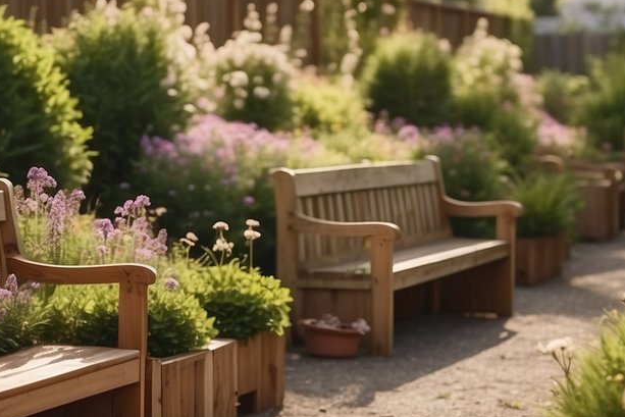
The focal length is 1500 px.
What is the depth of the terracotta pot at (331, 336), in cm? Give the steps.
Opposite edges: (298, 324), (365, 336)
Physical size ~ 39.5 cm
Size in pixels = sqrt((365 - 298)**2 + (336 - 324)**2) = 68 px
Depth = focal length * physical size / size in pixels = 1500 * 39.5 / 68 = 871.3 cm
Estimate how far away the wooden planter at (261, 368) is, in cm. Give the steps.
Opposite edges: (261, 333), (261, 412)
Physical size ~ 37.9 cm
Size in pixels = 412 - 333 = 79 px
Depth = focal length * physical size / size in pixels = 1500 * 37.9 / 79 = 719.6 cm
